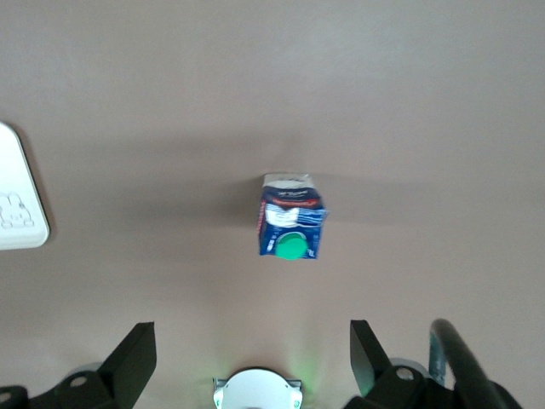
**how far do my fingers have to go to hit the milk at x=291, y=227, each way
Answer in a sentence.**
The gripper-frame move from the fingertips to the milk at x=291, y=227 is 3.0 centimeters right, 1.6 centimeters up and 18.7 centimeters forward.

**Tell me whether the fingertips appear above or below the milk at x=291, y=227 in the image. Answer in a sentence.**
The fingertips appear below the milk at x=291, y=227 in the image.

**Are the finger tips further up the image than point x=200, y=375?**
Yes.

